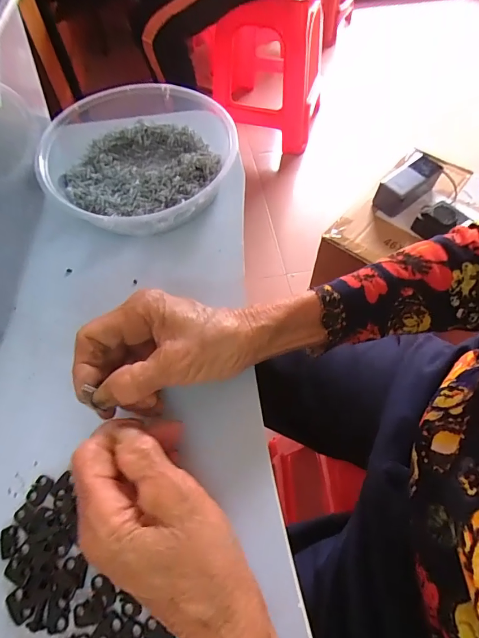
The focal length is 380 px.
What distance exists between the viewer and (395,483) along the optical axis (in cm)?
36.6

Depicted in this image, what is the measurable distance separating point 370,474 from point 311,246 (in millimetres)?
1438

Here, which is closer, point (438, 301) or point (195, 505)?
point (195, 505)

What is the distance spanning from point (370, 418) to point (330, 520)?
0.123 m

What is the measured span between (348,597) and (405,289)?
272 mm

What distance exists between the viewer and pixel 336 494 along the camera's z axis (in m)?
0.499

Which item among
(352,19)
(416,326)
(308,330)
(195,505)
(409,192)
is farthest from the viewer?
(352,19)

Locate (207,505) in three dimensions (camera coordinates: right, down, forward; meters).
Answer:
(-0.016, 0.093, 0.187)

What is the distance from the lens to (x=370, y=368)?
1.525 ft

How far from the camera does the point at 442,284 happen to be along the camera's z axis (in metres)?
0.290

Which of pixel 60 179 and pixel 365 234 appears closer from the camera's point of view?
pixel 60 179

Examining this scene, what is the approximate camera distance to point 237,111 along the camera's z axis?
138.6 centimetres

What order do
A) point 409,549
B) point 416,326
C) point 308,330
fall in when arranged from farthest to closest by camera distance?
point 409,549, point 416,326, point 308,330

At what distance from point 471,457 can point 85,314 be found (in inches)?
12.76

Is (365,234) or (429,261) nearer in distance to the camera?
(429,261)

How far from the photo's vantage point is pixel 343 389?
467 millimetres

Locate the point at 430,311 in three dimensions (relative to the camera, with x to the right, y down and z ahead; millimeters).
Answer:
(151, -6, 299)

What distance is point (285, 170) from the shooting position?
1.561m

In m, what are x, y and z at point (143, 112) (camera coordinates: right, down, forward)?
(-0.110, -0.238, 0.435)

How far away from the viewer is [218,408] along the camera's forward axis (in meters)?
0.283

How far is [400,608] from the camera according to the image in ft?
1.048

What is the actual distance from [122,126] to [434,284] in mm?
358

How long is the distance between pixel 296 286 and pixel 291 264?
446mm
